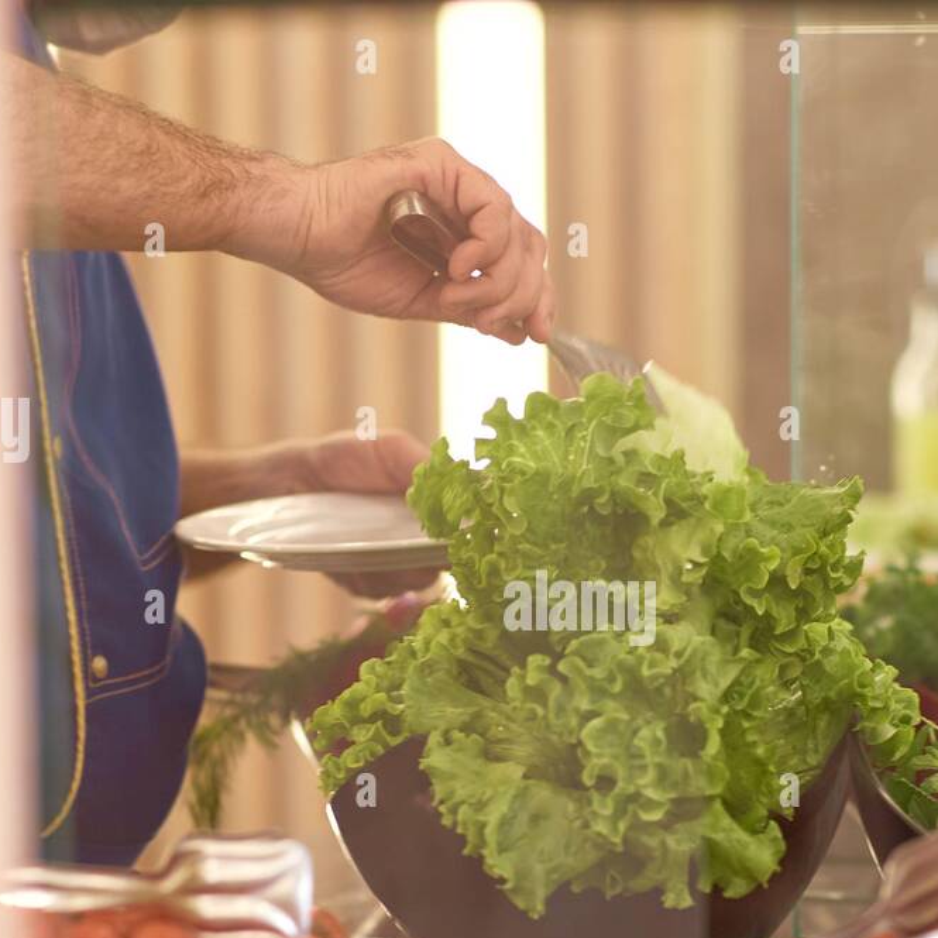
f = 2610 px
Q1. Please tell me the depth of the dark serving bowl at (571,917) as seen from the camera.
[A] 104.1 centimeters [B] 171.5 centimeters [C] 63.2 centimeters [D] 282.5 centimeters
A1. [A]

